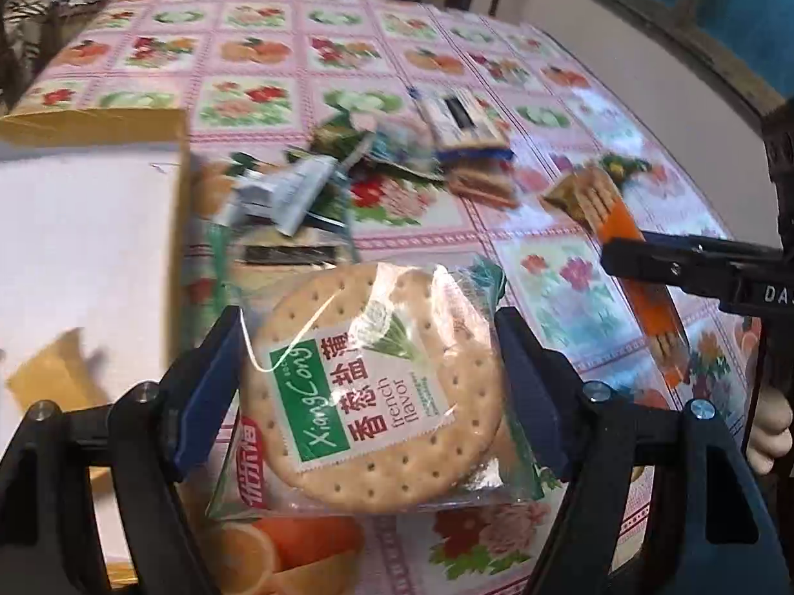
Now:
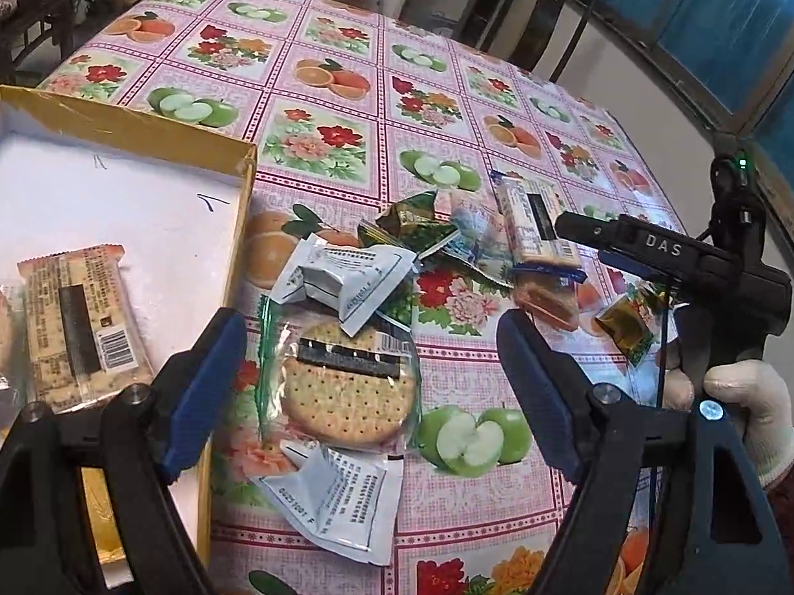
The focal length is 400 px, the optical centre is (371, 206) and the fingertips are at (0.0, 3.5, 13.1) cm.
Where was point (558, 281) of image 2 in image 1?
[487, 163]
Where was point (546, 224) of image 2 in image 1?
[463, 118]
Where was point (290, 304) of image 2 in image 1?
[235, 226]
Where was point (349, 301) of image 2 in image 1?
[280, 204]
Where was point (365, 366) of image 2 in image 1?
[305, 258]
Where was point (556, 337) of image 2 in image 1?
[502, 218]
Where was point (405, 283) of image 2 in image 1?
[331, 185]
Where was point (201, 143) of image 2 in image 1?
[142, 120]
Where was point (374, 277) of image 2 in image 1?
[299, 182]
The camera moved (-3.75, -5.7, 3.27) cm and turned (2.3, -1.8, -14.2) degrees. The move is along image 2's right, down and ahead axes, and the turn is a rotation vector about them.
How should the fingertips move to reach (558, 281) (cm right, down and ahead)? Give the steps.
In image 1: (487, 163)
Lens distortion: too large to triangulate
Depth by eye ≈ 29.7 cm
Right of the camera ≈ 15.3 cm
Down from the camera ≈ 6.1 cm
Offset = (right, down, depth) - fingertips = (15.3, 6.1, 29.7) - (0.0, 3.5, 13.1) = (15.3, 2.6, 16.6) cm
Between the fingers? no
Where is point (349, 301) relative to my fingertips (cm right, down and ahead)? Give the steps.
In image 1: (280, 204)
Lens distortion: small
Corrected for the turn = (280, 204) rotated by (-2.3, 1.8, 14.2) degrees = (294, 199)
Disparity in y = 199 - 301 = -102 px
Pixels from centre = 199 - 206 = -7 px
Depth = (focal length × move down - pixels from centre × move ahead) / disparity = (400 × (-5.7) - (-7) × 3.27) / (-102) = (-2280 - (-22.89)) / (-102) = -2257.11 / (-102) = 22.1 cm
Right of the camera = (x - centre x) × depth / focal length = (349 - 371) × 22.1 / 400 = -1.2 cm
Down from the camera = (y - centre y) × depth / focal length = (301 - 206) × 22.1 / 400 = 5.2 cm
Offset = (right, down, depth) - fingertips = (-1.2, 5.2, 22.1) - (0.0, 3.5, 13.1) = (-1.2, 1.7, 9.0) cm
Between the fingers? no
